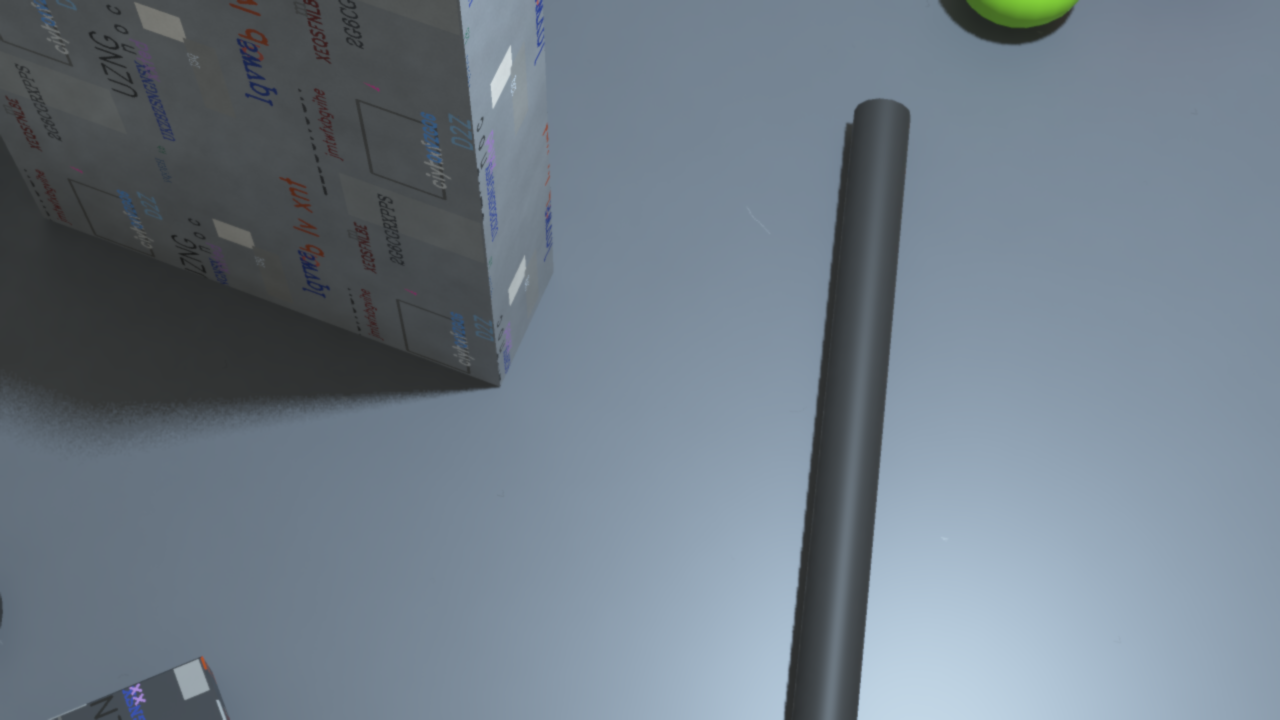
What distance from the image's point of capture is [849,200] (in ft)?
2.762

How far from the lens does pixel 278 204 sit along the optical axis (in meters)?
0.746

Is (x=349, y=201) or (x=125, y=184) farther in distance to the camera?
(x=125, y=184)

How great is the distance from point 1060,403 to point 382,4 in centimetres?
36.7

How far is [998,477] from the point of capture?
0.810 meters

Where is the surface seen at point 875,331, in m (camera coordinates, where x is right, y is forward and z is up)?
(0.097, 0.810, 0.012)

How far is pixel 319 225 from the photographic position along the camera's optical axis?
2.456ft

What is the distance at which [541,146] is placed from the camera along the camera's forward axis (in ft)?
2.426

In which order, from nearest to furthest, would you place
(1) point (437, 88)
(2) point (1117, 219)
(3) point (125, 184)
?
(1) point (437, 88), (3) point (125, 184), (2) point (1117, 219)

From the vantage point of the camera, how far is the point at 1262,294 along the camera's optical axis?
2.784 ft

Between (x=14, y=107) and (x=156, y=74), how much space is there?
0.101 m

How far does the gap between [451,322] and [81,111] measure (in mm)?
162

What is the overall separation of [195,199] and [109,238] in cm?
8.9

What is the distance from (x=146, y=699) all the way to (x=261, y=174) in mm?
202

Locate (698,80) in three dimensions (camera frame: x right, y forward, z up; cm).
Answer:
(2.6, 88.8, 12.6)

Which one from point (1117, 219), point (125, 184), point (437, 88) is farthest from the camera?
point (1117, 219)

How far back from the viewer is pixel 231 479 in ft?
2.633

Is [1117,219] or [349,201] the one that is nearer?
[349,201]

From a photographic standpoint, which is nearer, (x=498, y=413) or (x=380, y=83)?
(x=380, y=83)

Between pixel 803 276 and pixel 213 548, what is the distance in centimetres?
27.2

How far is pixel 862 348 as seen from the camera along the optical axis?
805 mm

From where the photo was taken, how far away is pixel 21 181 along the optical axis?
85.9 cm

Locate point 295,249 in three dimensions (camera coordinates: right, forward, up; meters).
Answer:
(-0.136, 0.777, 0.044)
